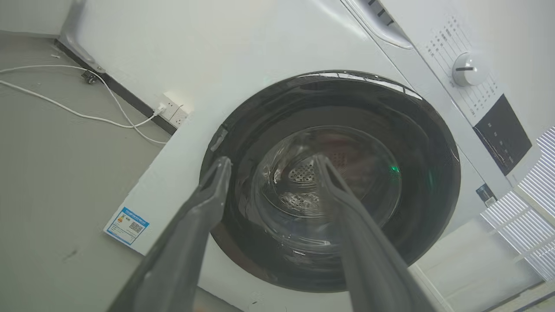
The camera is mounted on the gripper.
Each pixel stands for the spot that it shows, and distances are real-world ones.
**how far between point (x=52, y=138) and point (x=318, y=117)
Roughly is fine.**
about 81 cm

**Tell me how far into the scene point (x=52, y=138) sits, measured from the camera. Roughly is fine.**
about 63 cm

**What's the z-distance of point (x=209, y=130) from the camera? Roughly is fine.**
about 41 cm

**Tell me how far into the scene point (x=383, y=218) sits, measured from the camera. Roughly is fine.**
about 46 cm

